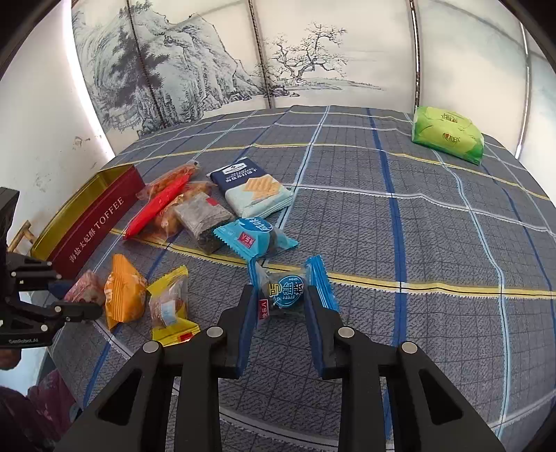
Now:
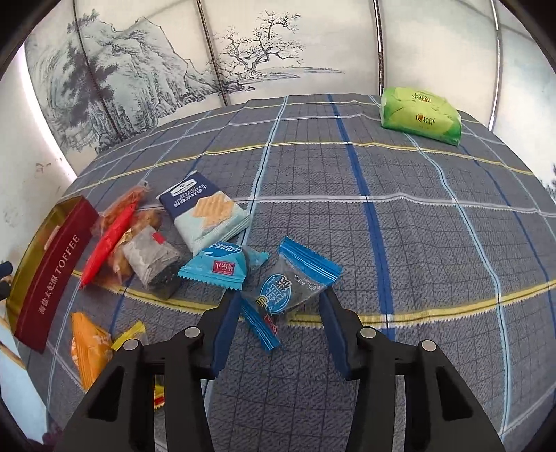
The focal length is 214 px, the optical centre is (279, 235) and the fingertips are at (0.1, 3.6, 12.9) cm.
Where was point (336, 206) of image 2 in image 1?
[366, 197]
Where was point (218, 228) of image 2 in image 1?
[265, 201]
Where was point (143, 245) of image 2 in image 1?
[197, 206]
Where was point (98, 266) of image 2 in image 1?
[145, 221]
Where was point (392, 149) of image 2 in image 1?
[419, 160]
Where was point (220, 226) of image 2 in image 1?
[267, 199]
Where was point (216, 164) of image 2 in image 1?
[263, 155]
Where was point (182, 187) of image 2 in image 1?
[233, 168]
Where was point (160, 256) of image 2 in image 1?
[213, 214]
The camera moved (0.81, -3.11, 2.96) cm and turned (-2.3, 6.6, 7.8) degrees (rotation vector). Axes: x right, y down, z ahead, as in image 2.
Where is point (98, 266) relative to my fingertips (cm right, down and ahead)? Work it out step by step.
Match in image 1: (145, 221)
Lens distortion: too large to triangulate
Depth by eye ≈ 14.5 cm
Right of the camera ≈ -16.9 cm
Down from the camera ≈ 2.8 cm
From the fingertips = (right, down, depth) - fingertips = (-16.9, 2.8, 14.5) - (0.1, 3.6, 12.9) = (-17.0, -0.8, 1.6) cm
If I closed now, would that point be between the fingertips? no
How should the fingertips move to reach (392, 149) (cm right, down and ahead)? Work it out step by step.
Match in image 1: (419, 160)
Lens distortion: too large to triangulate
Depth by eye ≈ 23.1 cm
Right of the camera ≈ 14.6 cm
Down from the camera ≈ -11.1 cm
From the fingertips = (right, down, depth) - fingertips = (14.6, -11.1, 23.1) - (0.1, 3.6, 12.9) = (14.5, -14.7, 10.2) cm
If I closed now, would that point be between the fingertips? no
